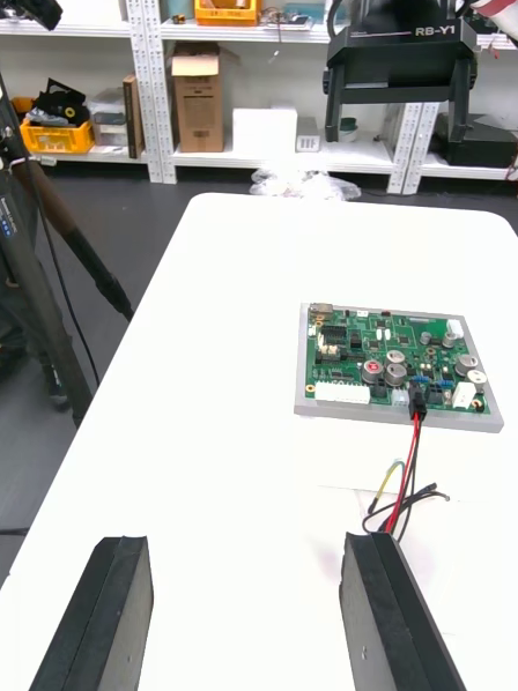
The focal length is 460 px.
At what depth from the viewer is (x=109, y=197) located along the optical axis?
8.141 ft

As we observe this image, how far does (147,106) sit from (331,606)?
2.519m

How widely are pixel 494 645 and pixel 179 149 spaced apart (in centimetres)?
266.6

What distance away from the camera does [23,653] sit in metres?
0.413

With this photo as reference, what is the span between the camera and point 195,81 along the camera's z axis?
233.0 cm

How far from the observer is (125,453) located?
0.571 meters

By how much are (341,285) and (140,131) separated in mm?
2096

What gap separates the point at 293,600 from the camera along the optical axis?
1.481 feet

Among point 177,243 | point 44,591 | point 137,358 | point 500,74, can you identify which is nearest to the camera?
point 44,591

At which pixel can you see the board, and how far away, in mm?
(389,362), 471 mm

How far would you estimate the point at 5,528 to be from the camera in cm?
117.2

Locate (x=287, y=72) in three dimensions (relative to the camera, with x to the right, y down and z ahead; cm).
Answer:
(15.8, -152.5, 250.0)

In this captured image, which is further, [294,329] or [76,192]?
[76,192]

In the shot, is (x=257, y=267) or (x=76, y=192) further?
(x=76, y=192)

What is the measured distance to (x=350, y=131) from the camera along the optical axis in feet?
9.046

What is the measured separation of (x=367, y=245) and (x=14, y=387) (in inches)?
49.43

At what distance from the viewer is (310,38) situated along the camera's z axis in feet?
7.100

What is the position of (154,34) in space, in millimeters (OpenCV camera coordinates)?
(-498, -1487, 2131)
